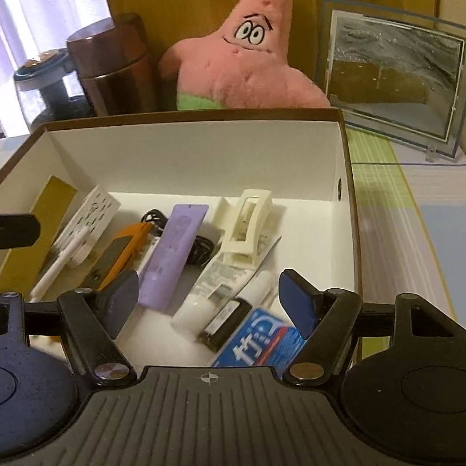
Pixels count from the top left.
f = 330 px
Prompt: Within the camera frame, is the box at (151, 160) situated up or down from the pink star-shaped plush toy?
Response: down

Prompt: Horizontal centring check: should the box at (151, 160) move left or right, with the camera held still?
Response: right

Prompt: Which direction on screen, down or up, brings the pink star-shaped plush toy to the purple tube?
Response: down

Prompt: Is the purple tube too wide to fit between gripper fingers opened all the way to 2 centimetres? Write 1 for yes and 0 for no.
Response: 1

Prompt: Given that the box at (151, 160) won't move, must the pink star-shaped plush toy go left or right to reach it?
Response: left

